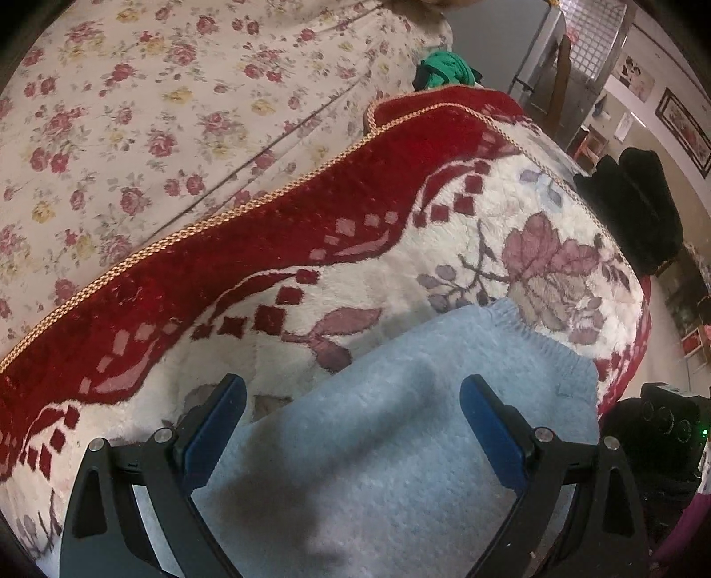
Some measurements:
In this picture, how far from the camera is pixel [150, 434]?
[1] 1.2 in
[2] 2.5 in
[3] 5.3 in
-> 3
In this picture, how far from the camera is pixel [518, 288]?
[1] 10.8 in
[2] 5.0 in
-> 1
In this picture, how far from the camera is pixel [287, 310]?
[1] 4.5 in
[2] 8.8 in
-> 2
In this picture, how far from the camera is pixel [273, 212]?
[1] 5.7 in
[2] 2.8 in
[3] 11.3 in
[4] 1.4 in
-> 3
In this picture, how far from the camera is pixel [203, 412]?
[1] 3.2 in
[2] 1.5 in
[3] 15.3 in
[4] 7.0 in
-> 1
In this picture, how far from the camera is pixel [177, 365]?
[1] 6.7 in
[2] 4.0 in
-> 1
